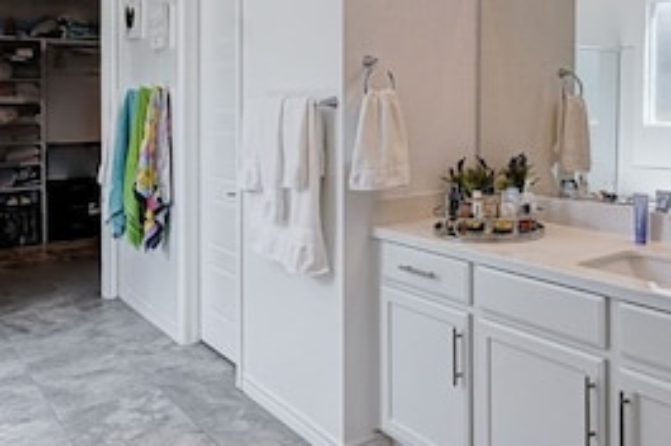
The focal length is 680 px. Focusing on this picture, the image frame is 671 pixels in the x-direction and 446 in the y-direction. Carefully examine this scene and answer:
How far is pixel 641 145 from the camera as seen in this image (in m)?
2.32

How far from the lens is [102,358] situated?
3936 millimetres

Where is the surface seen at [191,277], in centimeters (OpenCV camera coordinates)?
(-78, 27, 405)

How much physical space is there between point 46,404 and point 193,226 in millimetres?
1088

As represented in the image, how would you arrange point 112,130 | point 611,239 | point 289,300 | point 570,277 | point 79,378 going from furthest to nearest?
1. point 112,130
2. point 79,378
3. point 289,300
4. point 611,239
5. point 570,277

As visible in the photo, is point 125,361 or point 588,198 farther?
point 125,361

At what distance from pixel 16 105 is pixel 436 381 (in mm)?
5335

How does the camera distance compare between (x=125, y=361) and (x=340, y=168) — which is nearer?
(x=340, y=168)

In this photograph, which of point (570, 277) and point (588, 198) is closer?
point (570, 277)

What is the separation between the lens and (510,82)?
2682 mm

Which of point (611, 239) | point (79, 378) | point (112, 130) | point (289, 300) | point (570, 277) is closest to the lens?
point (570, 277)

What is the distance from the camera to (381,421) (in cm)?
272

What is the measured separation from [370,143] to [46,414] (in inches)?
76.3

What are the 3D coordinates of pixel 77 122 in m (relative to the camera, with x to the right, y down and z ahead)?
(-2.40, -1.01, 6.72)

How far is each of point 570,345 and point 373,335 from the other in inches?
37.4

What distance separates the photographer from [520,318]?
205 cm

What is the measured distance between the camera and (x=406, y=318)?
252cm

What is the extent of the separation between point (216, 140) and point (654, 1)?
2.36 metres

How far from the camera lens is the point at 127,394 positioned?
3.47m

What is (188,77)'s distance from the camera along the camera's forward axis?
12.6ft

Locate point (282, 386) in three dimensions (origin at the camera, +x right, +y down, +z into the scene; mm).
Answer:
(-197, 660, 3085)

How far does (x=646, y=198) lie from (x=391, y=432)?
4.17ft

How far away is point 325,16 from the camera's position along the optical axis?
252 centimetres
